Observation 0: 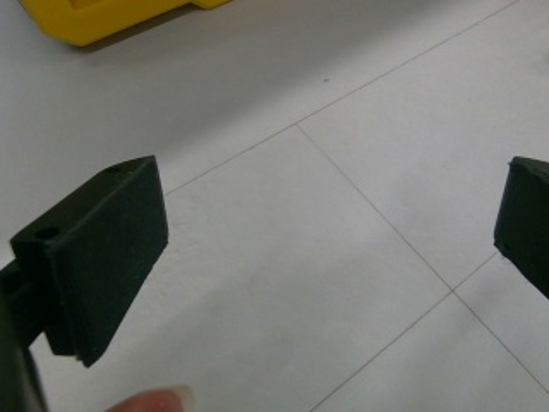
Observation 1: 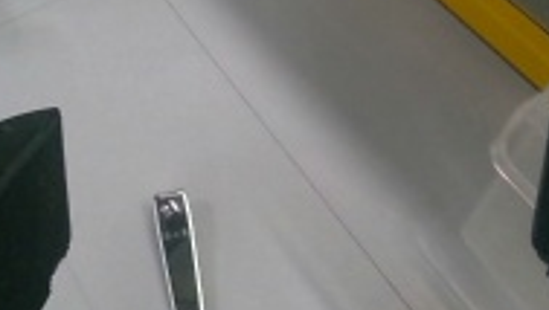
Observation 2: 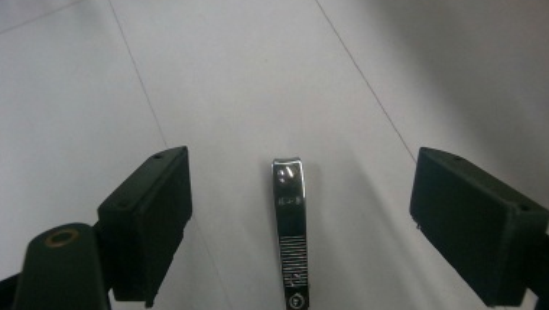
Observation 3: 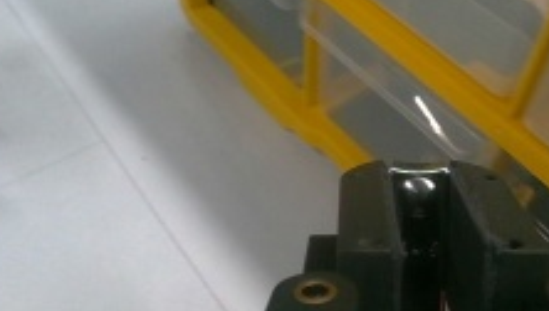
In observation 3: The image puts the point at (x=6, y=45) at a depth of 40.3 cm.
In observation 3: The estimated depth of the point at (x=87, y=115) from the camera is 36.1 cm.
